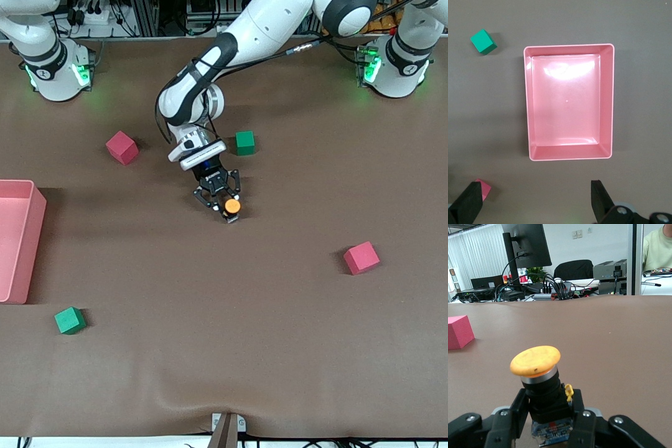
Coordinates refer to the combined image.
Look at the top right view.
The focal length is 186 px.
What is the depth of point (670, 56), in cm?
58.7
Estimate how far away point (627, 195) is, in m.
0.67
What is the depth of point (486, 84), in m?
0.60
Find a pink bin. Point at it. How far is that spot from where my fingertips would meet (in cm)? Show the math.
Where the fingertips would meet: pixel (536, 183), depth ≈ 16.4 cm
Pink bin: pixel (570, 103), depth ≈ 61.6 cm
Forward = object depth − fingertip depth = 61.6 − 16.4 = 45.2 cm
Right of the fingertips ≈ 8.1 cm
Down from the fingertips ≈ -10.1 cm
Total distance = √(forward² + right² + down²) = √(45.2² + 8.1² + (-10.1)²) = 47.0 cm
